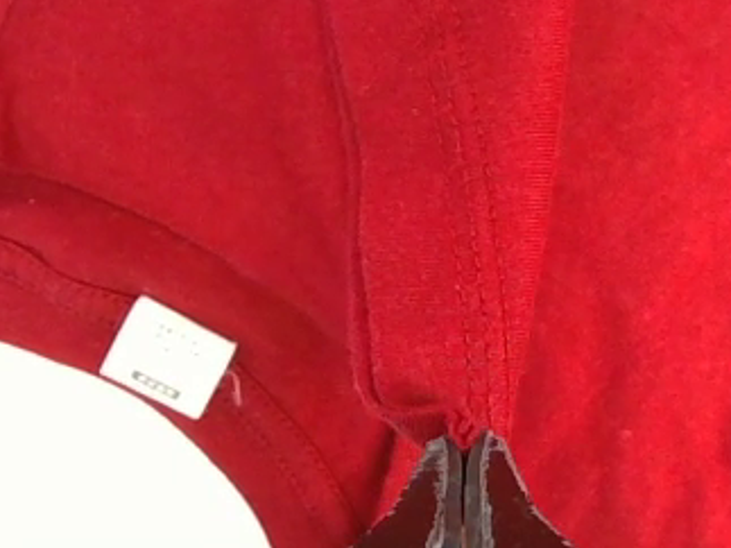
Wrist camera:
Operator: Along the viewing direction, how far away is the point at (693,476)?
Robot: 220mm
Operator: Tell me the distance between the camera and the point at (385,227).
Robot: 189mm
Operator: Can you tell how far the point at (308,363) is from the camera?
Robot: 224mm
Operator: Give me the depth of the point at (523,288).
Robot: 179mm
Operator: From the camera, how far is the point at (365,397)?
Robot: 177mm
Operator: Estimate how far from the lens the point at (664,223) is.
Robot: 210mm
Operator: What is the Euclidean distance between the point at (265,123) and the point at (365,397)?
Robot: 74mm
